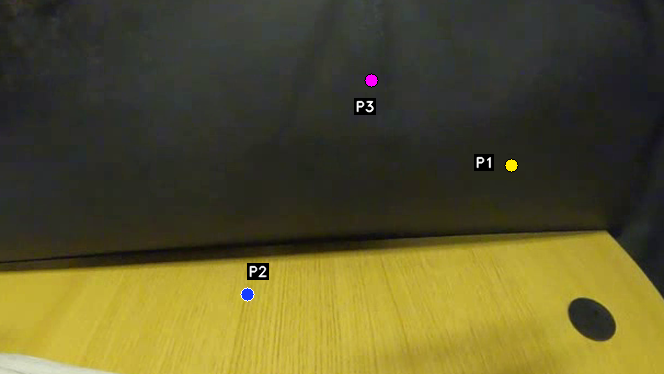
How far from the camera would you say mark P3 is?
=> It's roughly 0.232 m from the lens.
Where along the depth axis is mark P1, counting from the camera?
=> The depth is 0.287 m.
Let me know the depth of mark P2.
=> Somewhere near 0.273 m.
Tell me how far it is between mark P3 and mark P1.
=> ~0.151 m
